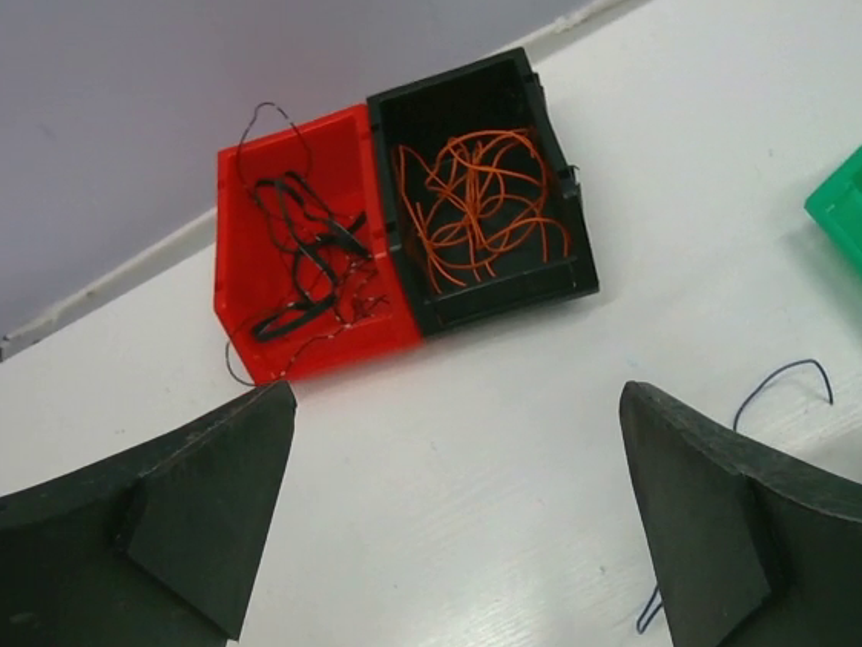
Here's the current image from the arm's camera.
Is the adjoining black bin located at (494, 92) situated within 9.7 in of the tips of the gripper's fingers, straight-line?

No

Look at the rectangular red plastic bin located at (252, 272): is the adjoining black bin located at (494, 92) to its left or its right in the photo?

Right

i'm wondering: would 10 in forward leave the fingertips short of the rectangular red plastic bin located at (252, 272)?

No

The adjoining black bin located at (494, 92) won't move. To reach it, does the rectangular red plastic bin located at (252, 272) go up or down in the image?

Up

